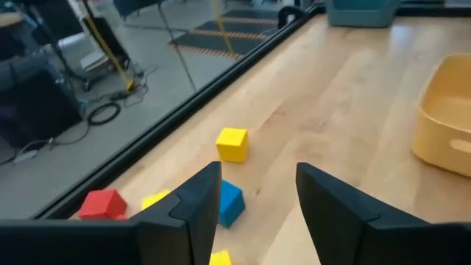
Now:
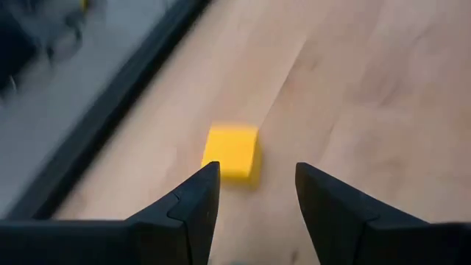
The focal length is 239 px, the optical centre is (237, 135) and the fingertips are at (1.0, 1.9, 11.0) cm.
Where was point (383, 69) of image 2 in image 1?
[318, 117]
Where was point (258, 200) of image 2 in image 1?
[244, 167]
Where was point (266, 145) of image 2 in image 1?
[253, 145]
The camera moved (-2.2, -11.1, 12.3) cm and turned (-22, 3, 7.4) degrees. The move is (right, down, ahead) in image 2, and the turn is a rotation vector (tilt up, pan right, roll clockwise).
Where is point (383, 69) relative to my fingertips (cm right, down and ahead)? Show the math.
Match in image 1: (318, 117)
Lens distortion: small
Corrected for the turn = (318, 117) rotated by (22, -3, -7.4) degrees = (303, 7)
Parallax in x = 303 - 383 = -80 px
Pixels from centre = 303 - 237 = 66 px
Depth = (focal length * move right - pixels from centre * move ahead) / parallax = (239 * (-2.2) - 66 * 12.3) / (-80) = (-525.8 - 811.8) / (-80) = -1337.6 / (-80) = 16.7 cm
Right of the camera = (x - centre x) * depth / focal length = (383 - 237) * 16.7 / 239 = 10.2 cm
Down from the camera = (y - centre y) * depth / focal length = (69 - 135) * 16.7 / 239 = -4.6 cm
Offset = (right, down, depth) - fingertips = (10.2, -4.6, 16.7) - (1.0, 1.9, 11.0) = (9.2, -6.5, 5.7) cm
Between the fingers? no
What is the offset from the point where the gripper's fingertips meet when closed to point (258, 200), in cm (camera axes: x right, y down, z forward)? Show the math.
Match in image 1: (244, 167)
Lens distortion: small
Corrected for the turn = (244, 167) rotated by (22, -3, -7.4) degrees = (229, 74)
Parallax in y = 74 - 200 = -126 px
Pixels from centre = 74 - 135 = -61 px
Depth = (focal length * move down - pixels from centre * move ahead) / parallax = (239 * (-11.1) - (-61) * 12.3) / (-126) = (-2652.9 - (-750.3)) / (-126) = -1902.6 / (-126) = 15.1 cm
Right of the camera = (x - centre x) * depth / focal length = (258 - 237) * 15.1 / 239 = 1.3 cm
Down from the camera = (y - centre y) * depth / focal length = (200 - 135) * 15.1 / 239 = 4.1 cm
Offset = (right, down, depth) - fingertips = (1.3, 4.1, 15.1) - (1.0, 1.9, 11.0) = (0.3, 2.2, 4.1) cm
Between the fingers? no
